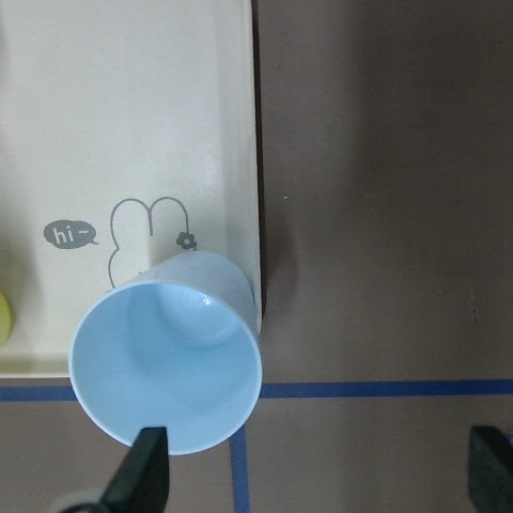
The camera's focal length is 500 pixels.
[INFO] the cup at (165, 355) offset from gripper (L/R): 0.08 m left
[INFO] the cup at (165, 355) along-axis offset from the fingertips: 0.10 m
